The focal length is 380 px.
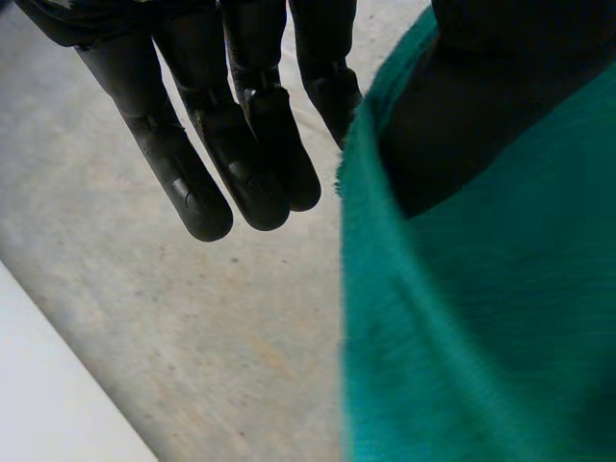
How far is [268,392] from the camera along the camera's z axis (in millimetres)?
552

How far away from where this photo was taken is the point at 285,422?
1.751 ft

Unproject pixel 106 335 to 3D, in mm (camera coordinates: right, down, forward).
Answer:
(-352, 176, 653)

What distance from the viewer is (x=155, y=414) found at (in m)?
0.587

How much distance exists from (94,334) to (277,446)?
0.378m

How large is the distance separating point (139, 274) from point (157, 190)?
164 millimetres

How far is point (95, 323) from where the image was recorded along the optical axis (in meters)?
0.665

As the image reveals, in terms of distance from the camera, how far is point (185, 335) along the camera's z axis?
0.614 meters

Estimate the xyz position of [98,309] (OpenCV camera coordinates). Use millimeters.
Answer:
(-377, 135, 672)

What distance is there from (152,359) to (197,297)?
12.3 cm

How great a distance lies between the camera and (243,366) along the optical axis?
57.4 cm

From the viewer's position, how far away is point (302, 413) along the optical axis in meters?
0.531

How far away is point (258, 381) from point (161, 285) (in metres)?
0.242

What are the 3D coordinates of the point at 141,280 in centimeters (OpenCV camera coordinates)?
(-29.8, 8.2, 66.8)

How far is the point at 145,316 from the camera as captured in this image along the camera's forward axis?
25.33 inches

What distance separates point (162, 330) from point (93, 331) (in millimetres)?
139

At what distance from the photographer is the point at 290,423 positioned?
0.531 meters

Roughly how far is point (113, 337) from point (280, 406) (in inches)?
12.73
